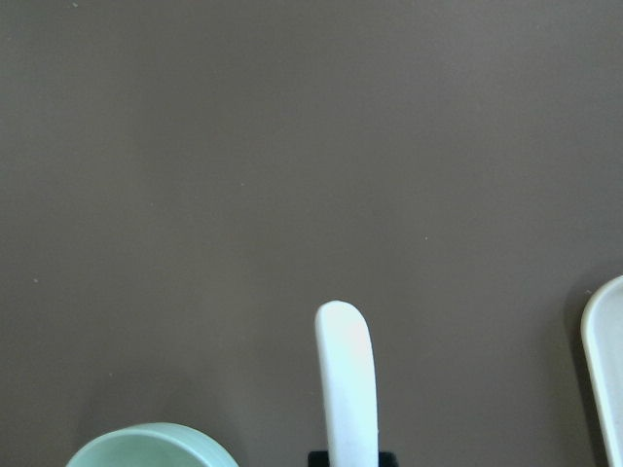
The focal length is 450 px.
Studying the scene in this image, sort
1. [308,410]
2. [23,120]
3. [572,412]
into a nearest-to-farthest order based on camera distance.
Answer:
[572,412], [308,410], [23,120]

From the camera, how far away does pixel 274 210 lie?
0.31 metres

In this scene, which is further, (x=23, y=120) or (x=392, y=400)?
(x=23, y=120)

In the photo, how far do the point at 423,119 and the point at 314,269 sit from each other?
0.12m

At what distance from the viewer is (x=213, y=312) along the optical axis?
315 millimetres

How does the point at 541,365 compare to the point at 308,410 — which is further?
the point at 308,410

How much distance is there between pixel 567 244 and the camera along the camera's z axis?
0.27m

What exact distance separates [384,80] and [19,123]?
286mm

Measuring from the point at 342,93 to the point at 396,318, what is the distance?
151 millimetres

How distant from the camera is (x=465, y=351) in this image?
277 millimetres

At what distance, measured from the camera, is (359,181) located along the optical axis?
29.4 centimetres

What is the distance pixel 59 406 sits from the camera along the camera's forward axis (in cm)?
34.3

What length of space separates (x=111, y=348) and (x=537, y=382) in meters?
0.29

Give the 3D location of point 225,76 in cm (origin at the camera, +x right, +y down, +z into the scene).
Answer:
(-6.2, -11.0, 31.7)

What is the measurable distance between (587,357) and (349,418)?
0.19m

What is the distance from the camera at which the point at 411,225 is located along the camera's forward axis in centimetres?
28.6

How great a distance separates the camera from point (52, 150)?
13.72 inches

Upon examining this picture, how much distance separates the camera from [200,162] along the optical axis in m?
0.32

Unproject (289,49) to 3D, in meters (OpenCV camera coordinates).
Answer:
(-0.016, -0.125, 0.307)

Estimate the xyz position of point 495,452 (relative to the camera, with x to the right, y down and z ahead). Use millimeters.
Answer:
(111, 134, 271)

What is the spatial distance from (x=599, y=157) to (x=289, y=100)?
0.19 meters

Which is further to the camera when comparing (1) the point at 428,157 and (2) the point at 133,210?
(2) the point at 133,210

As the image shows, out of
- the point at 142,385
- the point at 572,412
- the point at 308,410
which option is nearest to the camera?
the point at 572,412
